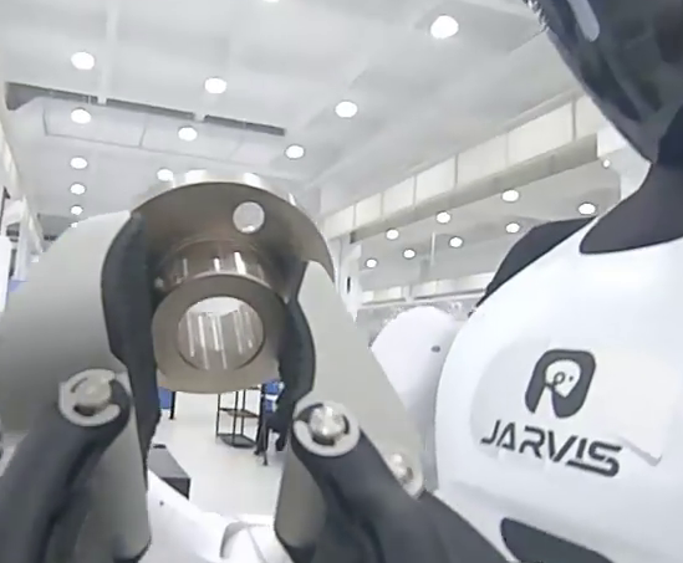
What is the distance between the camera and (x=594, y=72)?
1.229 feet

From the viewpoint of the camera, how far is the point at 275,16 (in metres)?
6.276

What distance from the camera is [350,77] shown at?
285.70 inches

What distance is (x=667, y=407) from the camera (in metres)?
0.250

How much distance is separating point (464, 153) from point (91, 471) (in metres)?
8.375

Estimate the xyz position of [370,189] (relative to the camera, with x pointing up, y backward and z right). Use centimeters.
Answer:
(132.0, -883.1, 39.7)

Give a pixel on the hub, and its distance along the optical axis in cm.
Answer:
[207, 323], 14.1 cm

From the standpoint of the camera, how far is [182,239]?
0.418 feet

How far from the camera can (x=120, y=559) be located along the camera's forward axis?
0.306 ft

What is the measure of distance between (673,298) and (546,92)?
7.660 meters

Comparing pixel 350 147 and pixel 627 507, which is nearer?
pixel 627 507

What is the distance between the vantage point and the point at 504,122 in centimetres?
778.2

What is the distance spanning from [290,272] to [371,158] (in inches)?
339.33

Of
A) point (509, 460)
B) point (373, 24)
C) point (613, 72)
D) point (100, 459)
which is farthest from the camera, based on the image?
point (373, 24)

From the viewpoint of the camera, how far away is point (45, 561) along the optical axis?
6.7 cm

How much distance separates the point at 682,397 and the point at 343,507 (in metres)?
0.206

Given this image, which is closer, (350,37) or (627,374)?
(627,374)

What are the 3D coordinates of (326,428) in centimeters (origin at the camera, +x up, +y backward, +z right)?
(-2.2, -9.1, -0.2)
